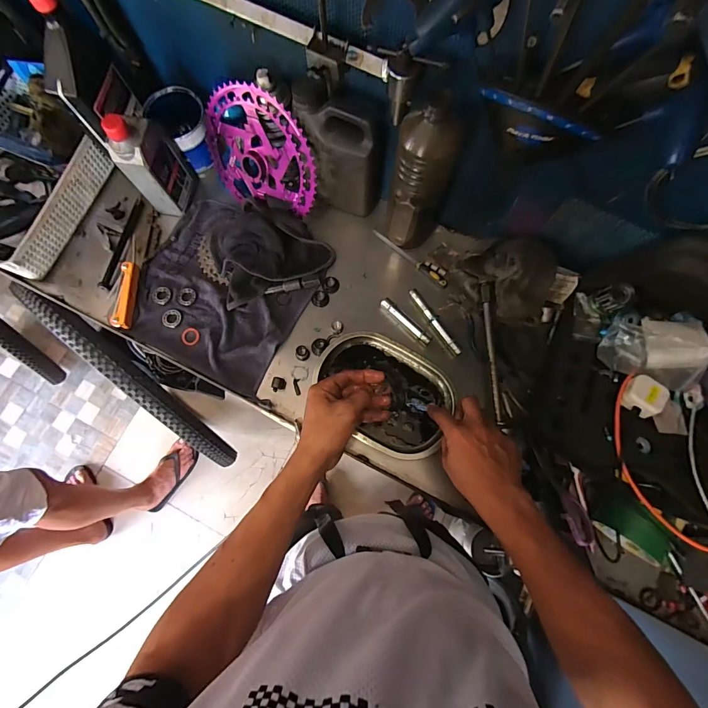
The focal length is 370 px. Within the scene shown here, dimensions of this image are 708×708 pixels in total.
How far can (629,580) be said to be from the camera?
52.1cm

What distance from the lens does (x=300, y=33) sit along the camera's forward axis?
43.3 centimetres

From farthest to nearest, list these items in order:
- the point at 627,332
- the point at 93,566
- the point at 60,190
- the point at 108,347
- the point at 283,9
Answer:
the point at 93,566 → the point at 108,347 → the point at 60,190 → the point at 627,332 → the point at 283,9

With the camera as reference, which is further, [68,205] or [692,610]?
[68,205]

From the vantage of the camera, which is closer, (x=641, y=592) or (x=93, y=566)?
(x=641, y=592)

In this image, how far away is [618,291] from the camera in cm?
52.9

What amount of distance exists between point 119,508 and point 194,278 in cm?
90.3

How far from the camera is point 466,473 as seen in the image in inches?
17.48

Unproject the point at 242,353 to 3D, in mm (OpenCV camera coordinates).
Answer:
(-179, -1, 594)

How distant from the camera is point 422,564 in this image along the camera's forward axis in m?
0.41

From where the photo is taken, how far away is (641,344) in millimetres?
511

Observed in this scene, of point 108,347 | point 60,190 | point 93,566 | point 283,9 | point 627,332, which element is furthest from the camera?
point 93,566

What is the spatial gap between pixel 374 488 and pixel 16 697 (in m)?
1.43

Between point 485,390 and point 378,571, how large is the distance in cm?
32.0

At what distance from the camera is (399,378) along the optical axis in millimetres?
585

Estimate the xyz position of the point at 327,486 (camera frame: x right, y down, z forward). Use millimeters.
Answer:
(-96, 486, 1362)

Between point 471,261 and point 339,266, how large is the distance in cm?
23.3

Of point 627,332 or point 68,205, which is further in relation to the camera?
point 68,205

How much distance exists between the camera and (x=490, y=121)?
43.9 centimetres

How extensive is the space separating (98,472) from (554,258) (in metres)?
1.60

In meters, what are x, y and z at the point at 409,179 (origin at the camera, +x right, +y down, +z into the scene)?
(0.073, -0.232, 0.493)

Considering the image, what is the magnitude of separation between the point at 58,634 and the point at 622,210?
2.06 metres

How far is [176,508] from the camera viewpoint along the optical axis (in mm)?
1346
